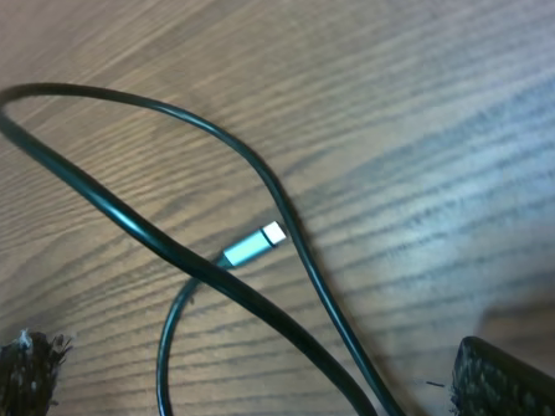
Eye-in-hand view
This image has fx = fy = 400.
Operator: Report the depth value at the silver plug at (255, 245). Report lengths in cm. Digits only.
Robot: 17.0
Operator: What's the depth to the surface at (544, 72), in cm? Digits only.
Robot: 13.2
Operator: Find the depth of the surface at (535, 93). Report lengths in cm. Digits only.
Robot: 13.2
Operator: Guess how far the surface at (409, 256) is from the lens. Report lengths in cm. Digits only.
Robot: 14.5
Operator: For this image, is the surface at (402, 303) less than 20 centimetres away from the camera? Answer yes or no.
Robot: Yes.
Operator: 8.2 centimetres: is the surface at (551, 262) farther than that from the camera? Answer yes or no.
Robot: Yes.
